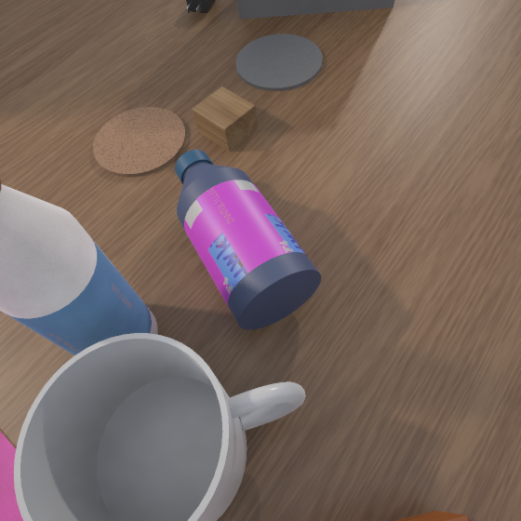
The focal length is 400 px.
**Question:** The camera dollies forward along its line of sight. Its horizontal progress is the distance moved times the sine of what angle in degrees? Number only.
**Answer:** 30

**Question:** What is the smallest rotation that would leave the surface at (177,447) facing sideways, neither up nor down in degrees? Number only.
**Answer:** 90

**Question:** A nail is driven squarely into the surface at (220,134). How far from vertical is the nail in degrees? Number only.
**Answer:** 90

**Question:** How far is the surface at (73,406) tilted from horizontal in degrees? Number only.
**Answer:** 89

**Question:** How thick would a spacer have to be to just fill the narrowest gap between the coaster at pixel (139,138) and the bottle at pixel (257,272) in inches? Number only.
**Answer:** 1.8

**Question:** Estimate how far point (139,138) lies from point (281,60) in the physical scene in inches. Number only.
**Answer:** 7.0

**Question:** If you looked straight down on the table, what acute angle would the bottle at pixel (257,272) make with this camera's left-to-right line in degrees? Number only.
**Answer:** 61

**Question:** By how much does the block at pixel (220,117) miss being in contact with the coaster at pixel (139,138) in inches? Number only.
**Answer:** 0.5

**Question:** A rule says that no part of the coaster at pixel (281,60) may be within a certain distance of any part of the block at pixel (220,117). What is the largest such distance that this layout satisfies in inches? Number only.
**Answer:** 1.7

